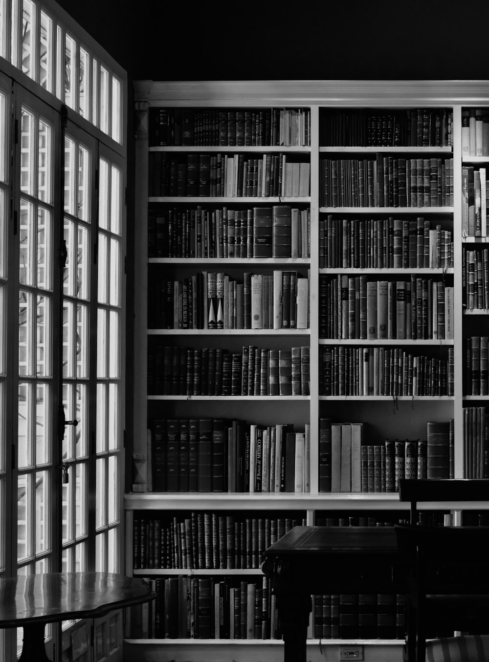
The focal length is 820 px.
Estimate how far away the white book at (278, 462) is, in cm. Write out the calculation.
Endpoints: (279, 424), (277, 492)
Actual size ≈ 34.8 cm
Apparent size = √((279 - 277)² + (492 - 424)²) = 68 px
Depth = focal length · actual size / apparent size = 820 · 34.8 / 68 = 419.6 cm
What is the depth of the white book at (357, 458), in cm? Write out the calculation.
Endpoints: (356, 423), (356, 492)
Actual size ≈ 35.1 cm
Apparent size = 492 - 423 = 69 px
Depth = focal length · actual size / apparent size = 820 · 35.1 / 69 = 417.1 cm
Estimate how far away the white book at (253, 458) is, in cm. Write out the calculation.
Endpoints: (253, 424), (252, 492)
Actual size ≈ 34.9 cm
Apparent size = √((253 - 252)² + (492 - 424)²) = 68 px
Depth = focal length · actual size / apparent size = 820 · 34.9 / 68 = 420.9 cm
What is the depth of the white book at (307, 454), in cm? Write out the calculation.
Endpoints: (307, 424), (307, 492)
Actual size ≈ 35.0 cm
Apparent size = 492 - 424 = 68 px
Depth = focal length · actual size / apparent size = 820 · 35.0 / 68 = 422.1 cm
